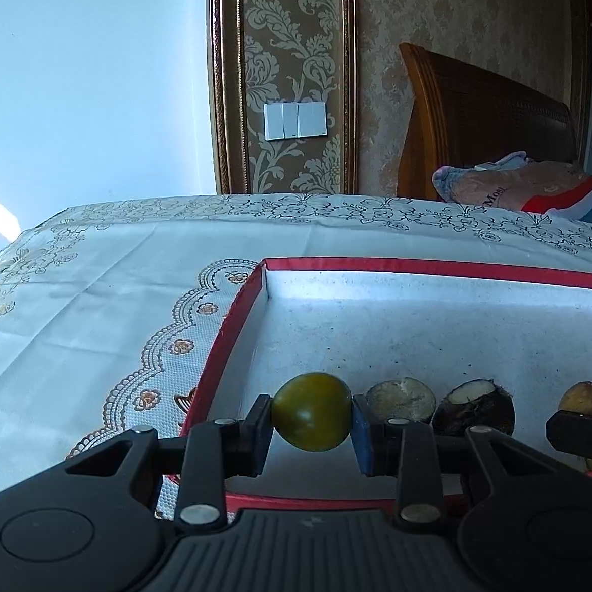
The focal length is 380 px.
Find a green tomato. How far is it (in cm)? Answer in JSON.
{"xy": [311, 411], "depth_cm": 13.5}
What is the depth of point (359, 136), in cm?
100.9
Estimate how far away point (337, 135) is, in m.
0.918
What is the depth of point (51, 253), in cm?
40.8
